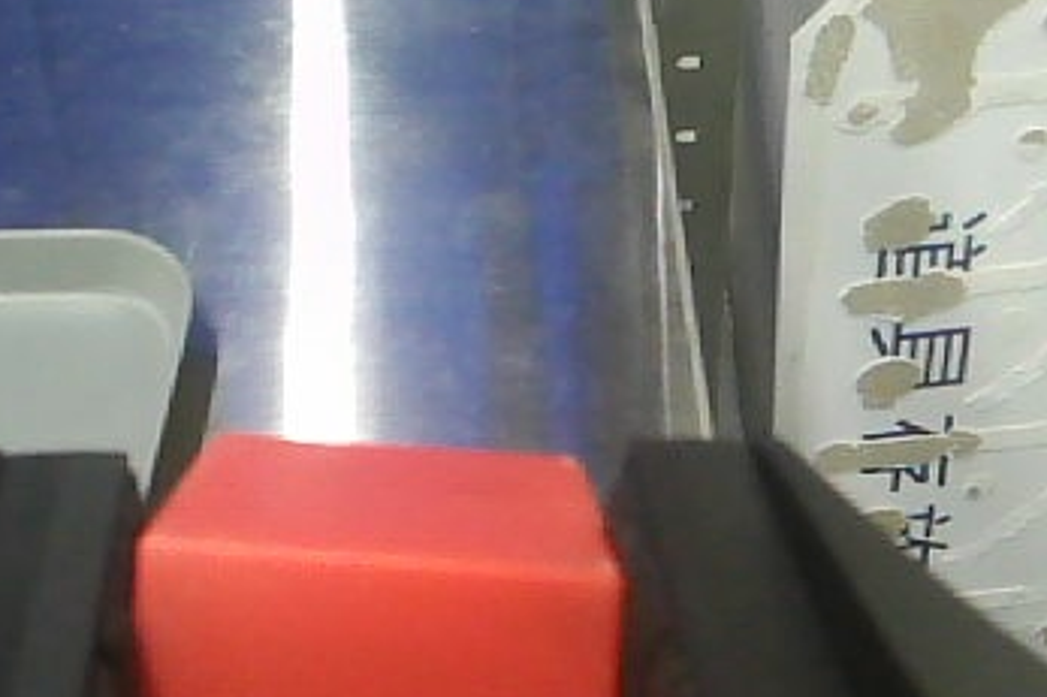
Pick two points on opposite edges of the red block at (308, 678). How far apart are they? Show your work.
Actual size ≈ 3.2 cm
Edge pixels: (140, 674), (617, 688)
Size in pixels = √((617 - 140)² + (688 - 674)²) = 477 px
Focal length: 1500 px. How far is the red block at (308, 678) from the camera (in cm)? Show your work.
Depth = focal length × actual size / size in pixels = 1500 × 3.2 / 477 = 10.1 cm
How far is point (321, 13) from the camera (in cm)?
51.0
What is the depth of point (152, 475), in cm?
35.6
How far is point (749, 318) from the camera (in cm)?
101.1
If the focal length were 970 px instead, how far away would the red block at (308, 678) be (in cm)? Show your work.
Depth = focal length × actual size / size in pixels = 970 × 3.2 / 477 = 6.5 cm
